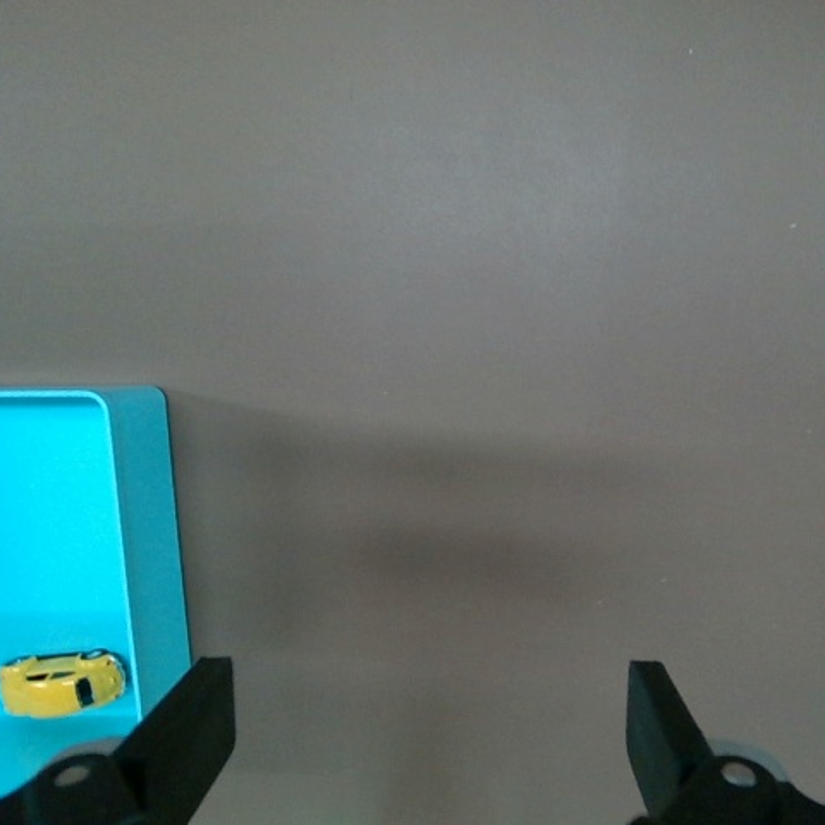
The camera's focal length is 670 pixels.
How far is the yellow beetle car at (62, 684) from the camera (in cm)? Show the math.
Real size ≈ 5.1 cm
Edge pixels: (60, 655), (65, 717)
Size in pixels = √((65 - 60)² + (717 - 655)²) = 62 px
Distance = focal length × real size / size in pixels = 670 × 5.1 / 62 = 55.1 cm
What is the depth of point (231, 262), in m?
0.527
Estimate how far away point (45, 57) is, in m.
0.502
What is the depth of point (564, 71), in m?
0.496
